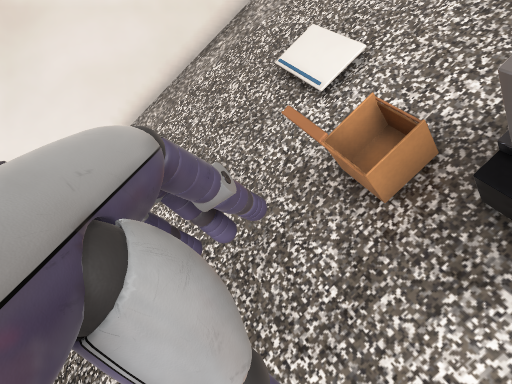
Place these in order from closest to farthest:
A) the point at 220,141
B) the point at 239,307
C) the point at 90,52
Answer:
the point at 239,307, the point at 220,141, the point at 90,52

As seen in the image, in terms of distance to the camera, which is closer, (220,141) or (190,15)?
(220,141)

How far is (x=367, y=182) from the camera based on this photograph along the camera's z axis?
0.41m

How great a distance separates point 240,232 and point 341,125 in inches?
7.81

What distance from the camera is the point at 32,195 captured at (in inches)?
2.83

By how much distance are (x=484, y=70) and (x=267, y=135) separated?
294 mm

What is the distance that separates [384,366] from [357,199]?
0.18m

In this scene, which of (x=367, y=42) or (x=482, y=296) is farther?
(x=367, y=42)

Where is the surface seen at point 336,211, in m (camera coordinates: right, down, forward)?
(0.095, 0.023, 0.460)

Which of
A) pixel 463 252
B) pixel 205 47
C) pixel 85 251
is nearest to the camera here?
pixel 85 251

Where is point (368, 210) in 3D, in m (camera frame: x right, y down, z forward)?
(0.127, 0.021, 0.437)

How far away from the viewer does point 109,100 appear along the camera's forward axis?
84.8 centimetres

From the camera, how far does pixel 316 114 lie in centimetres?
56.2

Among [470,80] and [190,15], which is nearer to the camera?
[470,80]

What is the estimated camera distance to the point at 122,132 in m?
0.12

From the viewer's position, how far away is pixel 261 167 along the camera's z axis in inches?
22.55

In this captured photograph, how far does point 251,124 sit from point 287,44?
175 mm

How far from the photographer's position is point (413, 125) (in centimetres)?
41.0

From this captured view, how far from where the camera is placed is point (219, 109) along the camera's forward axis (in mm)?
715

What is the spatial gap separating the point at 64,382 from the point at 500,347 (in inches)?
22.86

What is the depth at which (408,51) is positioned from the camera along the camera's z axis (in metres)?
0.52

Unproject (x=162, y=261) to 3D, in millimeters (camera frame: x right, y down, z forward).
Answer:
(-20, 15, 82)

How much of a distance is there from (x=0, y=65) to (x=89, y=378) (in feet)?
1.91
